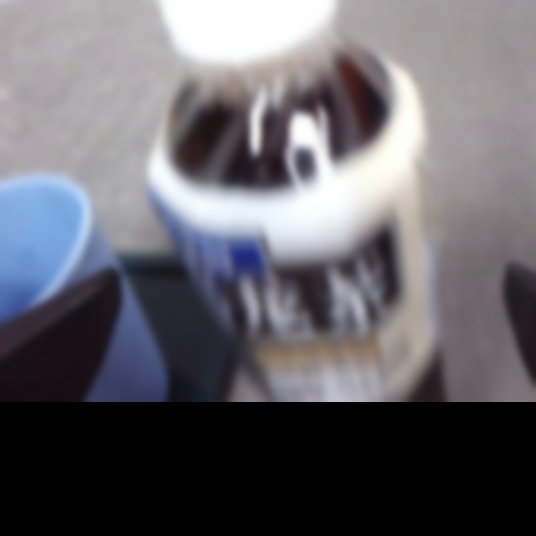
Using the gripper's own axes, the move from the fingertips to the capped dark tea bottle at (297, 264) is 4 millimeters left, 12 millimeters up and 12 millimeters back.
